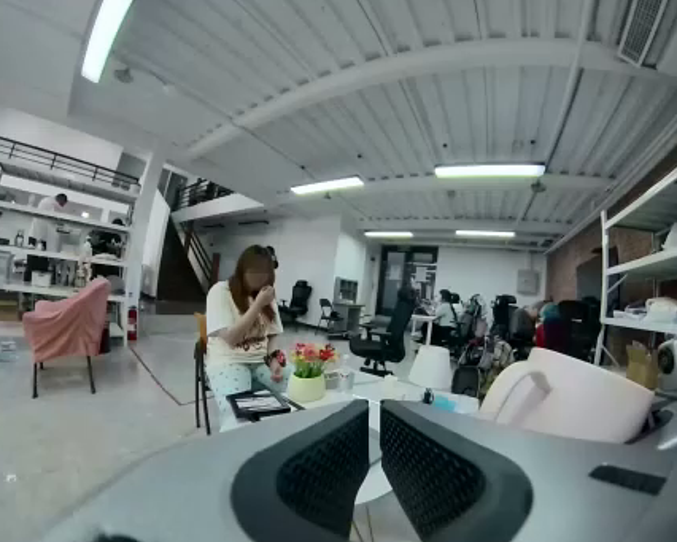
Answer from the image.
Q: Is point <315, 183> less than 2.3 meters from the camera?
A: no
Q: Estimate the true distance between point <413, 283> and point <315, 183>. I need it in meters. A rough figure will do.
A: 3.04 meters
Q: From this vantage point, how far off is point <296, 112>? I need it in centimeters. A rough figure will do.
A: 241 centimeters
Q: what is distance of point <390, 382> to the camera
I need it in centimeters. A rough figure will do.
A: 132 centimeters
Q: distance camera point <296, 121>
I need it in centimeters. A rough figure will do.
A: 258 centimeters
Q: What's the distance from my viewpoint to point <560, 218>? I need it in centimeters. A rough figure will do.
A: 353 centimeters
